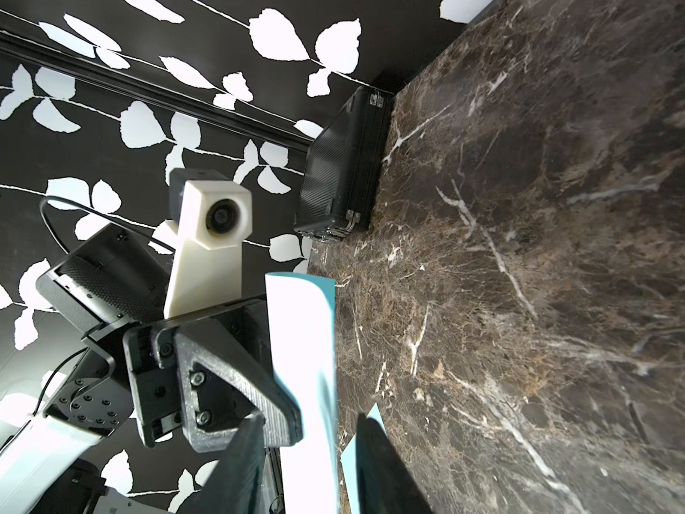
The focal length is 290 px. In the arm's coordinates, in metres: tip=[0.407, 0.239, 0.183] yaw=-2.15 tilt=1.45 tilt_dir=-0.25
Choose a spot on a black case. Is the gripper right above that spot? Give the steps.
Black case: at (342, 169)
Spot straight below the gripper: (641, 472)
Offset right in the picture: about -0.098 m
Offset up in the picture: about 0.379 m
Picture right, in the arm's axes = (cos(yaw), sin(yaw)) = (cos(-2.15), sin(-2.15)) = (-0.547, -0.837)
Picture up, in the arm's axes = (-sin(yaw), cos(yaw)) = (0.837, -0.547)
Move = offset right * picture right + offset up * picture up = -0.098 * (-0.547, -0.837) + 0.379 * (0.837, -0.547) = (0.371, -0.125) m
New position = tip + move = (0.407, 0.239) + (0.371, -0.125) = (0.778, 0.114) m
Distance to move = sqrt(0.371^2 + (-0.125)^2) = 0.391 m
Lined up (within 0.02 m)? 0.391 >= 0.02, so no
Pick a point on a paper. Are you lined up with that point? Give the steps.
Paper: at (299, 339)
Spot straight below the gripper: (641, 472)
Offset right in the picture: about 0.001 m
Offset up in the picture: about 0.029 m
Picture right, in the arm's axes = (cos(yaw), sin(yaw)) = (cos(-2.15), sin(-2.15)) = (-0.547, -0.837)
Picture up, in the arm's axes = (-sin(yaw), cos(yaw)) = (0.837, -0.547)
Move = offset right * picture right + offset up * picture up = 0.001 * (-0.547, -0.837) + 0.029 * (0.837, -0.547) = (0.024, -0.017) m
New position = tip + move = (0.407, 0.239) + (0.024, -0.017) = (0.431, 0.222) m
Distance to move = sqrt(0.024^2 + (-0.017)^2) = 0.029 m
Lined up (within 0.02 m)? 0.029 >= 0.02, so no
